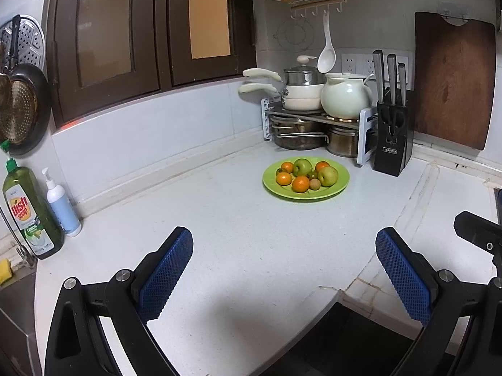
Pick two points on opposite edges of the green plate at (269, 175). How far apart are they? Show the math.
Actual size ≈ 22.2 cm
Opposite edges: (262, 178), (349, 178)
Apparent size = 349 - 262 = 87 px
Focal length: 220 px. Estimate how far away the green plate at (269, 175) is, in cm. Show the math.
Distance = focal length × actual size / apparent size = 220 × 22.2 / 87 = 56.1 cm
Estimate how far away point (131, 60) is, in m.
0.50
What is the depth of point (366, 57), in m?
0.68
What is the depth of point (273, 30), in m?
0.74
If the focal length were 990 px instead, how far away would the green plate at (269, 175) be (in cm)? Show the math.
Distance = focal length × actual size / apparent size = 990 × 22.2 / 87 = 252.6 cm
